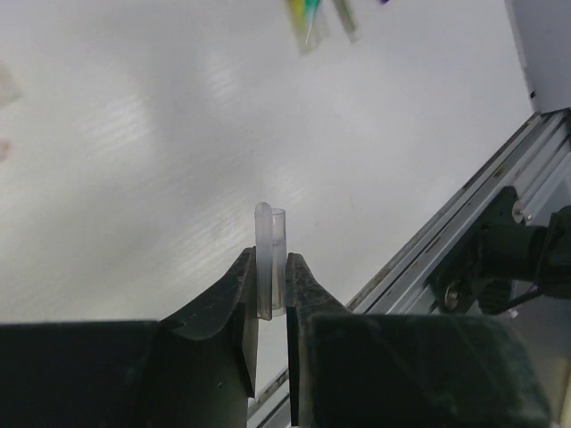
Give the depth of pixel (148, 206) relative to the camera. 214 mm
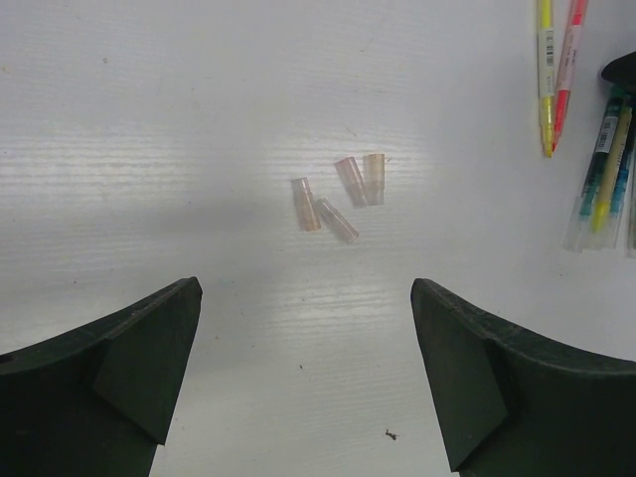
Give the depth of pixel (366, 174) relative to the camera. 253 mm
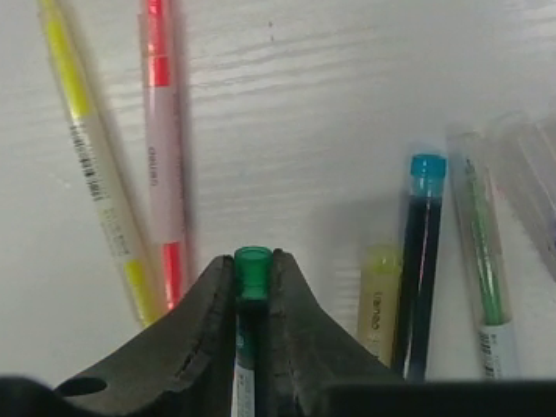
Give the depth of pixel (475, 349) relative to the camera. 180 mm
